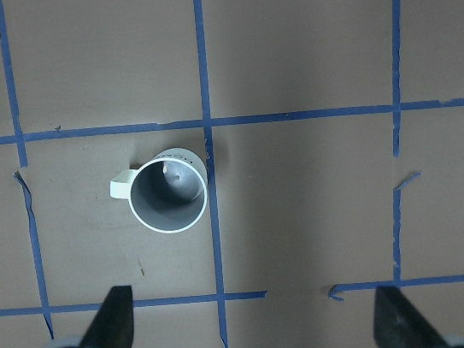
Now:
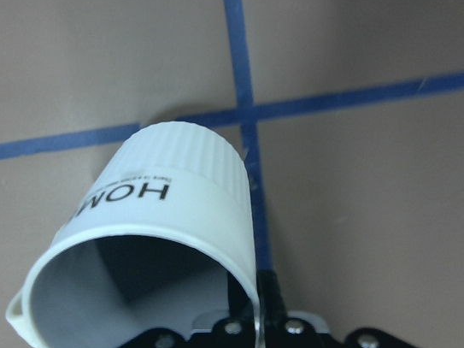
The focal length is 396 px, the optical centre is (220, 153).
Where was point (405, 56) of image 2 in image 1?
[278, 102]
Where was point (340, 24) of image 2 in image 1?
[250, 86]
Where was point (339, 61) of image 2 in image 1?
[250, 102]
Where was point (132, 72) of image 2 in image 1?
[157, 100]
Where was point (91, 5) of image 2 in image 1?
[141, 69]
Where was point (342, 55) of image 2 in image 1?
[251, 100]
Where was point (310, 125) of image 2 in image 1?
[236, 130]
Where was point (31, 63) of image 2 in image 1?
[110, 92]
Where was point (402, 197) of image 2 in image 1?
[278, 168]
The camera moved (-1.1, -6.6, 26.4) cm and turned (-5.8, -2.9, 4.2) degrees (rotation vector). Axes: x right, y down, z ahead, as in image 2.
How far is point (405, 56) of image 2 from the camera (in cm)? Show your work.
Same point in image 1: (278, 102)
Lens distortion: small
Without the rotation = (278, 102) rotated by (5.8, 2.9, -4.2) degrees = (294, 55)
Shift in x = 294 - 405 = -111 px
Pixels from centre = 294 - 220 = 74 px
Depth = (focal length · move right - pixels from centre · move ahead) / shift = (396 · (-1.1) - 74 · 26.4) / (-111) = (-435.6 - 1953.6) / (-111) = -2389.2 / (-111) = 21.5 cm
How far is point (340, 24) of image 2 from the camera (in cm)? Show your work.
Same point in image 1: (250, 86)
Lens distortion: small
Without the rotation = (250, 86) rotated by (5.8, 2.9, -4.2) degrees = (265, 41)
Shift in x = 265 - 340 = -75 px
Pixels from centre = 265 - 220 = 45 px
Depth = (focal length · move right - pixels from centre · move ahead) / shift = (396 · (-1.1) - 45 · 26.4) / (-75) = (-435.6 - 1188) / (-75) = -1623.6 / (-75) = 21.6 cm
